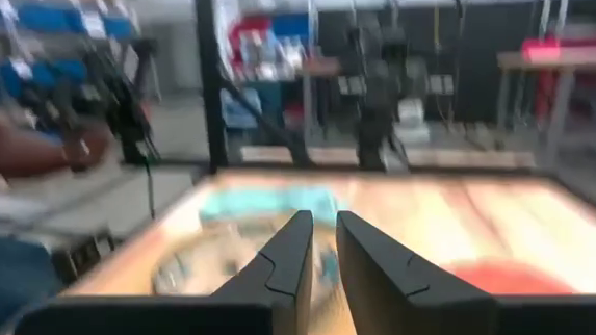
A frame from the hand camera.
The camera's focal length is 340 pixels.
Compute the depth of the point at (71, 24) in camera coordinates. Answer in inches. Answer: 139.9 inches
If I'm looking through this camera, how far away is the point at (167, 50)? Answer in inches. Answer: 187.9 inches
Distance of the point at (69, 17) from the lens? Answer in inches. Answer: 138.9 inches
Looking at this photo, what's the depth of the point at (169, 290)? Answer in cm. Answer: 37.0 centimetres
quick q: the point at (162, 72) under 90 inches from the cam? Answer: Nope
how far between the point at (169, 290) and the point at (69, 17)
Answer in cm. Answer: 428.6 centimetres
